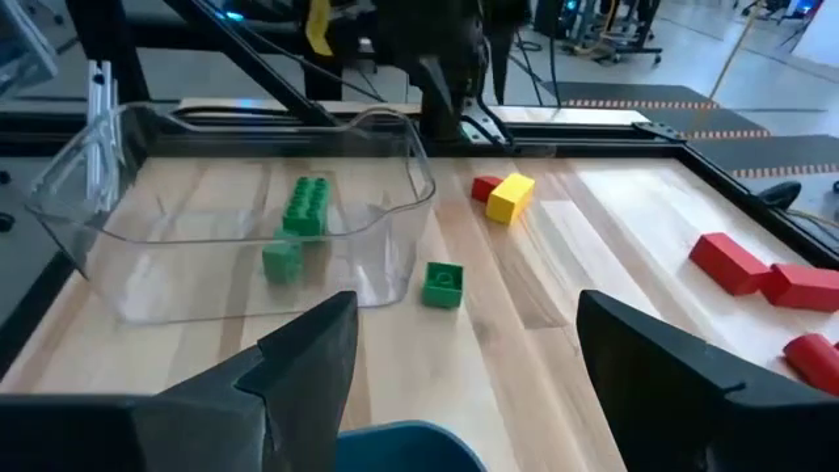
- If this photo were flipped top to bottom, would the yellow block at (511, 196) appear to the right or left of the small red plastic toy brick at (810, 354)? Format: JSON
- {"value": "left"}
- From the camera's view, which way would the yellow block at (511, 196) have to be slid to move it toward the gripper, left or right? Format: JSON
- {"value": "left"}
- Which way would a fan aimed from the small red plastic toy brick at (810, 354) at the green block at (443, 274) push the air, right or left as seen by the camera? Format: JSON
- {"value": "left"}
